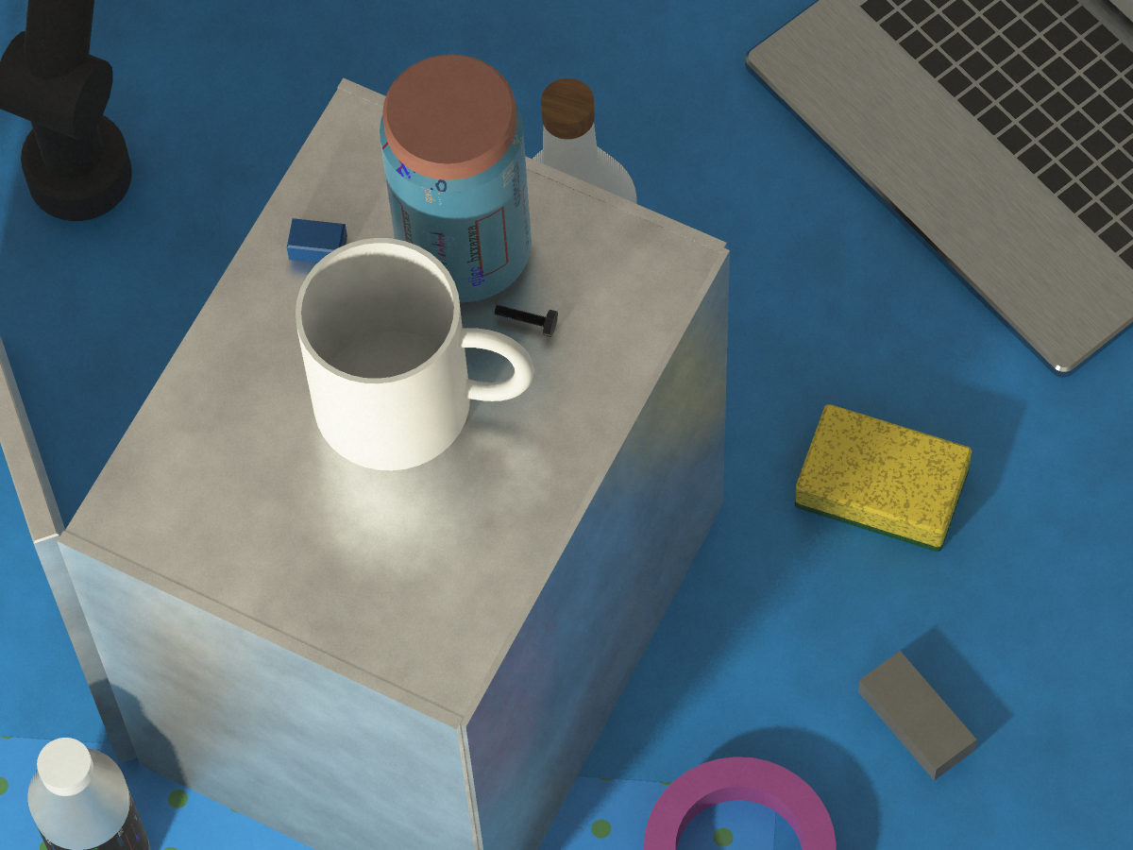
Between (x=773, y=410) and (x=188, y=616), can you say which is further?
(x=773, y=410)

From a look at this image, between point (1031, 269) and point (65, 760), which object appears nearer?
point (65, 760)

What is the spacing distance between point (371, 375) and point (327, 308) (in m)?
0.059

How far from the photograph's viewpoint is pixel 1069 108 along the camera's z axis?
7.835ft

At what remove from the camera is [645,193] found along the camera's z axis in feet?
7.821

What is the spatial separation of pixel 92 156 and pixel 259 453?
47.0cm

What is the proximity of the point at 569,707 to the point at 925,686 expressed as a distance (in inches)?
9.45

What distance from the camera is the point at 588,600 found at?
2.024 metres

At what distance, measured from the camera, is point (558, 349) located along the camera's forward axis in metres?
1.964

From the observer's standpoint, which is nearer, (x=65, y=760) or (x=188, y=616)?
(x=188, y=616)

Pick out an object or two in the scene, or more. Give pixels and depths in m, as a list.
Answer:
- bolt (531, 318): 1.962 m
- jar (458, 171): 1.851 m

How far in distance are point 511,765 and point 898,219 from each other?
53.4 cm

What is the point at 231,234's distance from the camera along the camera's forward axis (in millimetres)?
2379

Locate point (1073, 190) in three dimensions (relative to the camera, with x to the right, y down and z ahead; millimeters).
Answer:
(326, -151, 2361)

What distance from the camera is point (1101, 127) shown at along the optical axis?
238.2 cm

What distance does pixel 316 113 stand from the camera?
7.929ft

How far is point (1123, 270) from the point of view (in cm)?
233.6

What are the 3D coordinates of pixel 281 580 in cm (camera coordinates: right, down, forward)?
(-14.8, 8.1, 191.0)
